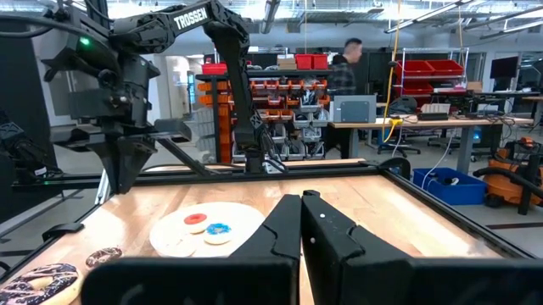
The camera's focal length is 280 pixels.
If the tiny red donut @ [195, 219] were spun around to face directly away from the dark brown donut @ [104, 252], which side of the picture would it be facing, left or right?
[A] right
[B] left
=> A
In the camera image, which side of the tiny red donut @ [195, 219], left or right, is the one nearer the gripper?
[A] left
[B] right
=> B
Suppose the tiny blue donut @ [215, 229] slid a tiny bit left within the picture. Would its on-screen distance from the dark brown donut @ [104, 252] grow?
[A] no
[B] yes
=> A
